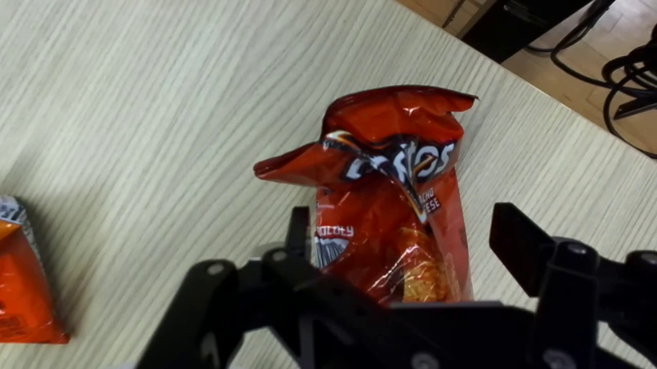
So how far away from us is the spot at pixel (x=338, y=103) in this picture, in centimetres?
17.5 cm

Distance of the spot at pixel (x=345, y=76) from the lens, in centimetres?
23.3 cm

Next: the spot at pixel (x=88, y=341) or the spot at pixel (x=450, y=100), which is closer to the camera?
the spot at pixel (x=450, y=100)

